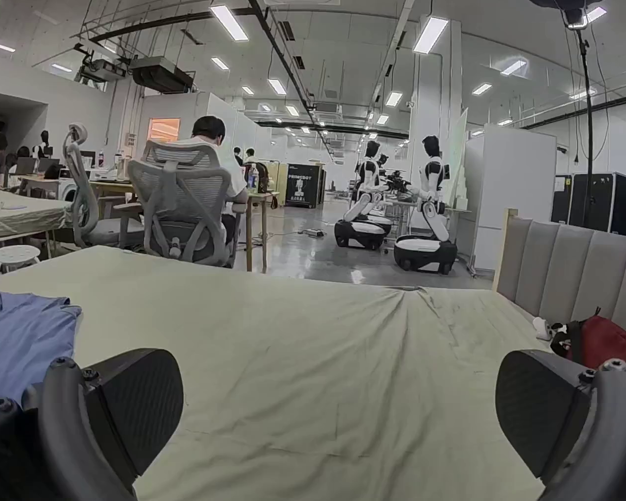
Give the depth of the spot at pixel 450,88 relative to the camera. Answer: Roughly 4953 millimetres.
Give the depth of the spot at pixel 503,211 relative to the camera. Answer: Roughly 2705 millimetres.
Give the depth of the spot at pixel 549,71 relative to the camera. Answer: Roughly 4629 millimetres.
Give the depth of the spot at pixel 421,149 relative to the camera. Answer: Roughly 5443 millimetres.
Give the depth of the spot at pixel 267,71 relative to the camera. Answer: Roughly 6632 millimetres.
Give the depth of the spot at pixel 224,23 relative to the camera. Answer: Roughly 3354 millimetres.
